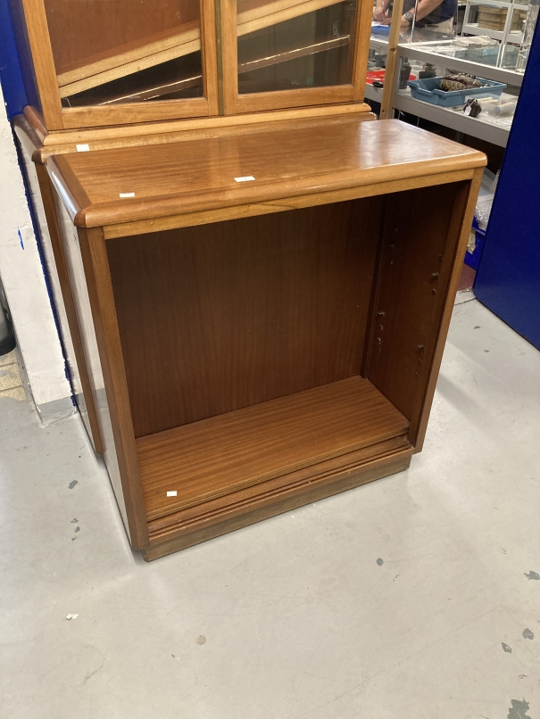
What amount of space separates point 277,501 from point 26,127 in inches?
42.7

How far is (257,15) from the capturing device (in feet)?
4.02

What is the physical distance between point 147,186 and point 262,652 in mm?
998

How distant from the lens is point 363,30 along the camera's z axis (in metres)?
1.34

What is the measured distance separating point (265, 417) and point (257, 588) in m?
0.51

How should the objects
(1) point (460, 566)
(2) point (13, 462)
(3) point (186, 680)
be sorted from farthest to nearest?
(2) point (13, 462)
(1) point (460, 566)
(3) point (186, 680)

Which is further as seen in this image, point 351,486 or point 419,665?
point 351,486

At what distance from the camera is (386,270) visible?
1.63 m

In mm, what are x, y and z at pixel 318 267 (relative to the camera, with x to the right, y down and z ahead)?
(136, -261, 1597)

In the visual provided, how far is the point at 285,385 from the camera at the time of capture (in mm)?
1783

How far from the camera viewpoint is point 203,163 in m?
1.13

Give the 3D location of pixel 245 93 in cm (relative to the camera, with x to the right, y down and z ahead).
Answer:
(-6, -61, 129)

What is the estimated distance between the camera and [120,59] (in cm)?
116

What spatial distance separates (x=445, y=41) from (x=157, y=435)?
248 cm

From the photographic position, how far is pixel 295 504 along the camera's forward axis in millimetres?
1567

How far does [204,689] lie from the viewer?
46.1 inches

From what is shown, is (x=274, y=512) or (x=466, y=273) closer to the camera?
(x=274, y=512)

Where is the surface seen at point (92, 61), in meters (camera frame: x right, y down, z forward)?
(-0.36, -0.60, 1.14)

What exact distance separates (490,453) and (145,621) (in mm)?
1121

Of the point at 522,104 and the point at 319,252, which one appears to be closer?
the point at 319,252

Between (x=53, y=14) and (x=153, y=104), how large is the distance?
24 cm

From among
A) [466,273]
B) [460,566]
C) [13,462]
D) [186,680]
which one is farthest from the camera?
[466,273]

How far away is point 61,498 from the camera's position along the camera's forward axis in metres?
1.58
